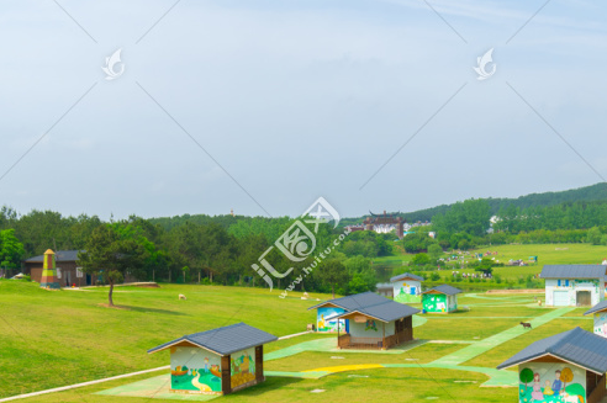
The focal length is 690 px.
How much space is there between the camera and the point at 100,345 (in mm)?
54101

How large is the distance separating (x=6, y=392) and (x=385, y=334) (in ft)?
102

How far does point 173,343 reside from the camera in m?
40.2

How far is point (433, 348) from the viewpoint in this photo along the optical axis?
192 feet

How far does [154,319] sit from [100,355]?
54.6 feet

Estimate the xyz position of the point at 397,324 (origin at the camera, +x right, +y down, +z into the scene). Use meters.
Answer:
(8.44, 11.11, 61.27)

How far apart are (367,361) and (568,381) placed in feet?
71.3

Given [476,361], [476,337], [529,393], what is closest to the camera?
[529,393]

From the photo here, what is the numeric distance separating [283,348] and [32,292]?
3059 centimetres

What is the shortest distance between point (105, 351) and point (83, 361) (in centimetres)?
373

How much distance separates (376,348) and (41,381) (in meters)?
27.8

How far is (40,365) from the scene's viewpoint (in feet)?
152

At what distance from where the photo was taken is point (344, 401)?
37780 millimetres

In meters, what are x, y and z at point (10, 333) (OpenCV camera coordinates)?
(-22.39, 10.14, 52.17)

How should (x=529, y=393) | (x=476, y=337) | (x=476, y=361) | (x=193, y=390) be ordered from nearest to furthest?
(x=529, y=393)
(x=193, y=390)
(x=476, y=361)
(x=476, y=337)

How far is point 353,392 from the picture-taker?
40120mm

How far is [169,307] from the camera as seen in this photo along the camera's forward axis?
78547 millimetres

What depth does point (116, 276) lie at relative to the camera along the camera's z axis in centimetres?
7578

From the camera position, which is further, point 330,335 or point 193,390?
point 330,335

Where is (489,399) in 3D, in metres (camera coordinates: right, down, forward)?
(10.08, 10.82, 36.92)

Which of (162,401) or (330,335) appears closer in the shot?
(162,401)

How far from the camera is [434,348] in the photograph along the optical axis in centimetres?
5848
